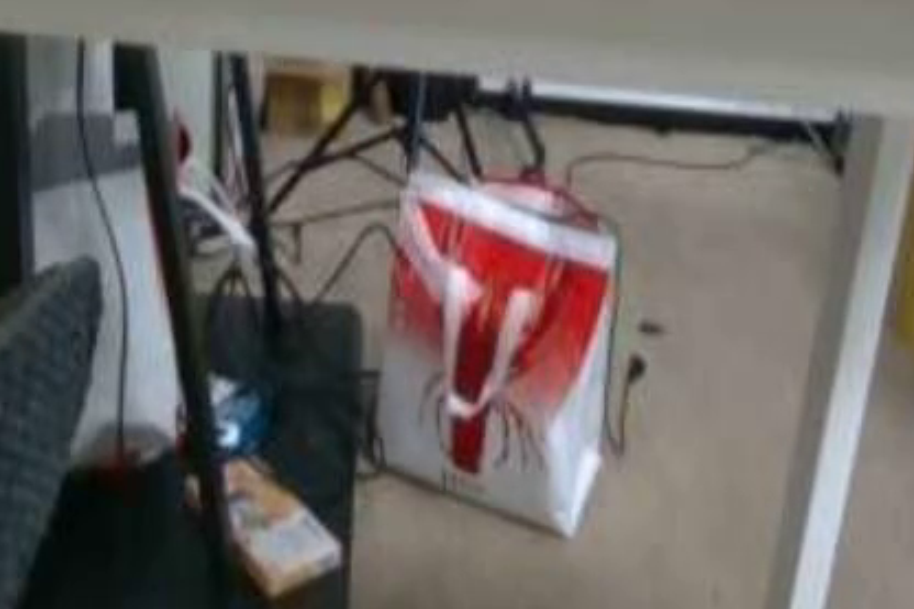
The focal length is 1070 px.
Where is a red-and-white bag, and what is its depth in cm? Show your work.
Position in the image: (502, 306)
Opposite edges: (387, 340), (605, 366)
Apparent size = sqrt((605 - 387)^2 + (366 - 340)^2) = 220 px
Physical size: about 28.5 cm
Depth = focal length * physical size / apparent size = 1070 * 28.5 / 220 = 138.6 cm
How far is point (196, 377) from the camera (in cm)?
104.4
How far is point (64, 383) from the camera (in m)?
0.10
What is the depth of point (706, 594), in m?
1.32
